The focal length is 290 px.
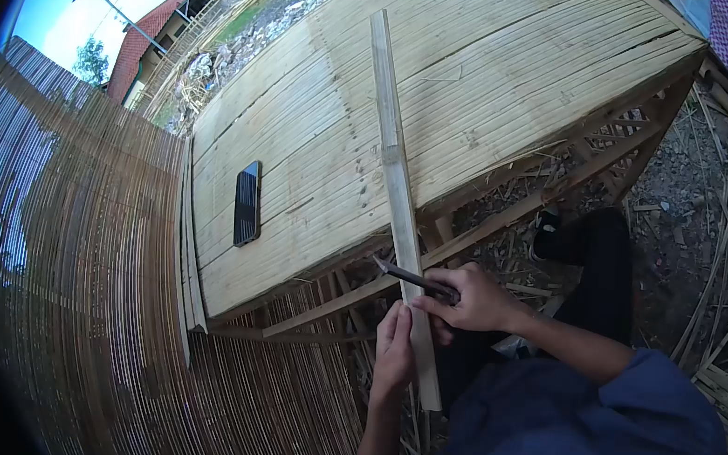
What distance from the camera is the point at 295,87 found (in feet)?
1.92

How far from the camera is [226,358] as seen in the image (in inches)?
28.13

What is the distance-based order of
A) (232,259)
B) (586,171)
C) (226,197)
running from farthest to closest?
(226,197)
(232,259)
(586,171)

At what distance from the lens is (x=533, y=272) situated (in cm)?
95.1

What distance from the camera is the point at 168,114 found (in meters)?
5.20

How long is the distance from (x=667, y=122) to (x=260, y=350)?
1.25 meters

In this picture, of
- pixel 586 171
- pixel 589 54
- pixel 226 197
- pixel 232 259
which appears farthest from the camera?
pixel 226 197

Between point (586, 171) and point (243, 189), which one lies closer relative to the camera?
point (586, 171)

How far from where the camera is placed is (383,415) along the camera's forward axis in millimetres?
320

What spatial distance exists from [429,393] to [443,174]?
29.8cm

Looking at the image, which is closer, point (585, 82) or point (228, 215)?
point (585, 82)

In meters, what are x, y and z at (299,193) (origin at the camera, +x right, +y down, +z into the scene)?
(-0.110, -0.056, 0.472)

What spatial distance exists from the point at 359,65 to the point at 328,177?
9.59 inches

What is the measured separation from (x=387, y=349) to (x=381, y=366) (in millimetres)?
23

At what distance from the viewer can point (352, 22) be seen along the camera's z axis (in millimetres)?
563

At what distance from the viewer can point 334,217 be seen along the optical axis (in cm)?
41.0

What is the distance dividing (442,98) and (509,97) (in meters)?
0.10

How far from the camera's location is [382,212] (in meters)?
0.37

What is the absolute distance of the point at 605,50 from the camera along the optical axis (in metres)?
0.23

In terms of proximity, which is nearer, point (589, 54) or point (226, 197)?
point (589, 54)

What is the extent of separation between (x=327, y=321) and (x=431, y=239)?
76.1cm

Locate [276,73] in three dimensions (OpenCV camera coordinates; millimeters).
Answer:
(-253, -405, 667)

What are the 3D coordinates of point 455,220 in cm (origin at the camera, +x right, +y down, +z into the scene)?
(39.6, -2.9, 120.2)
